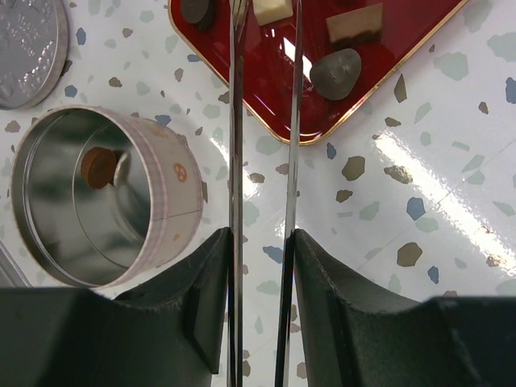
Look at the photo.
Vertical direction of the chocolate at [334, 74] from the round tin at [92, 237] in the frame: up
As seen in the photo, from the gripper the red tray at [411, 20] is off to the right.
The silver tin at [33, 24] sits, compared with the red tray at [411, 20], to the left in the photo.
the depth move for the red tray at [411, 20] to reach the silver tin at [33, 24], relative to the camera, is farther
With respect to the round tin at [92, 237], the chocolate at [334, 74] is positioned to the right in the frame.
Distance to the camera of the silver tin at [33, 24], compared with the chocolate at [334, 74]: farther.
Vertical direction in the photo, the round tin at [92, 237] to the red tray at [411, 20]: up.
Pushing the chocolate at [334, 74] to the round tin at [92, 237] moves it, in depth from the camera, farther
